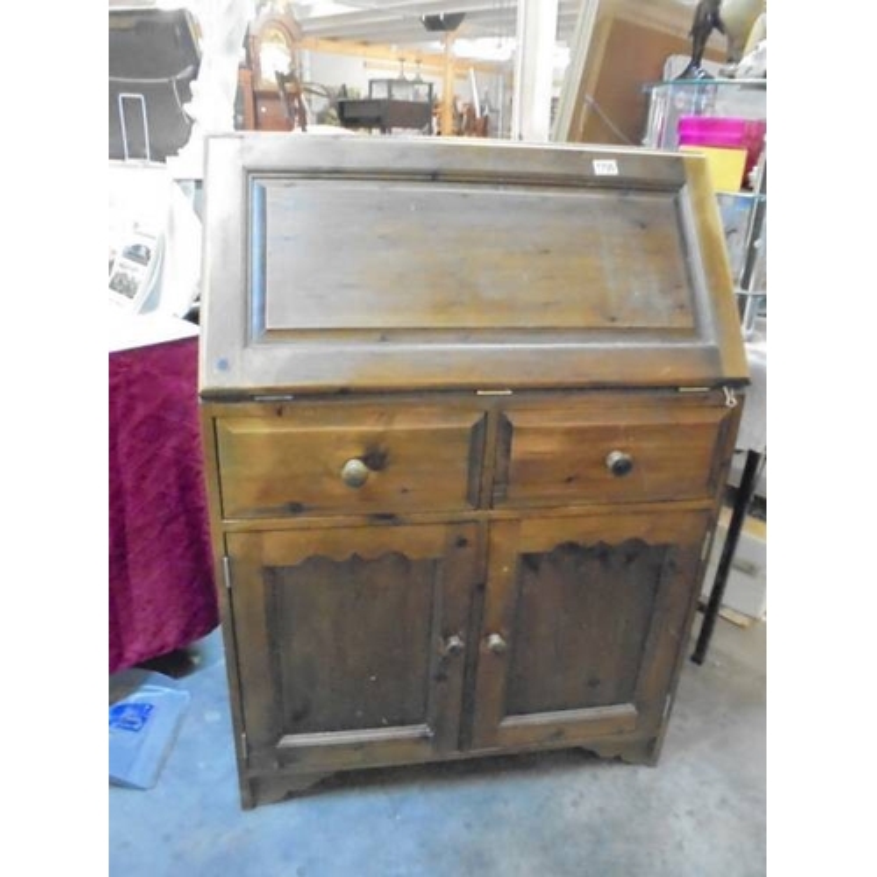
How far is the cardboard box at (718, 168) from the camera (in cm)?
128.1
